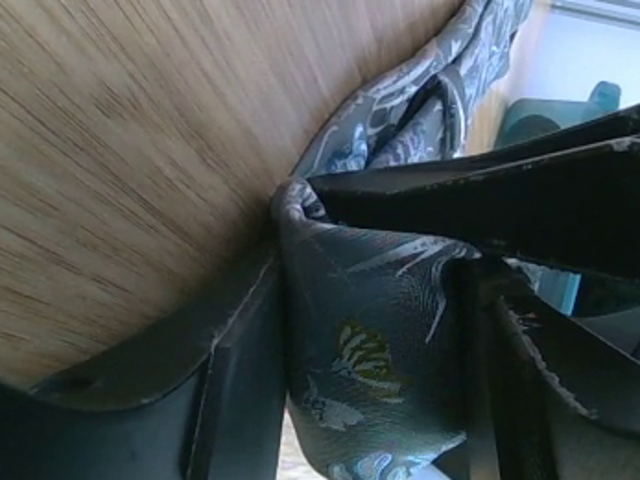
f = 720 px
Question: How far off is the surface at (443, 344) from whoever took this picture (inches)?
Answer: 4.9 inches

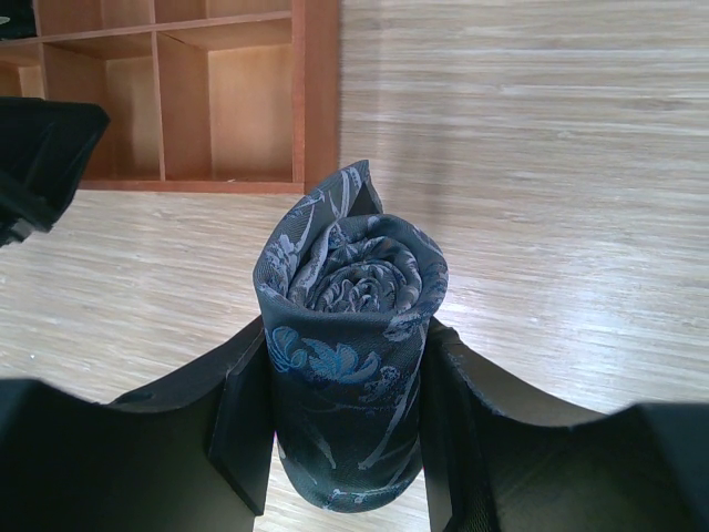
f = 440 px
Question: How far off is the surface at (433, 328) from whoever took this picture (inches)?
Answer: 4.8 inches

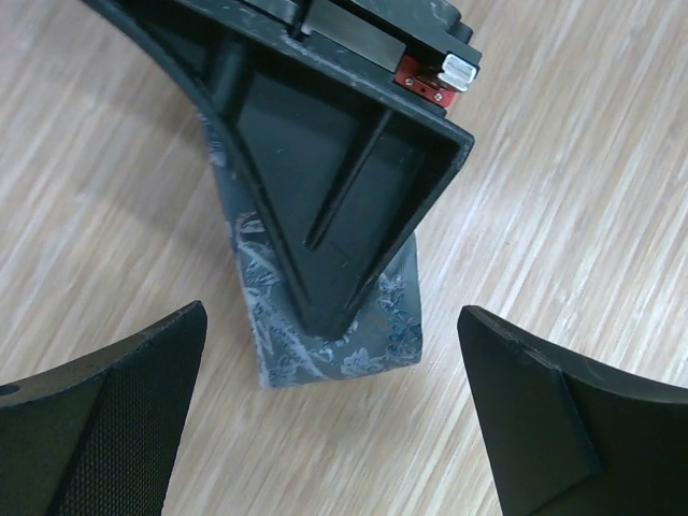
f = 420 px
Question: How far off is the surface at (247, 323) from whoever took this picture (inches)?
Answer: 7.2 inches

